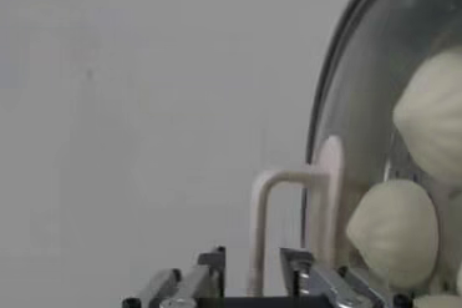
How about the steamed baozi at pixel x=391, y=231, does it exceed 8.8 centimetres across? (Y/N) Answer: N
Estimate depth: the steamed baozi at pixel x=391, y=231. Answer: 27.9 centimetres
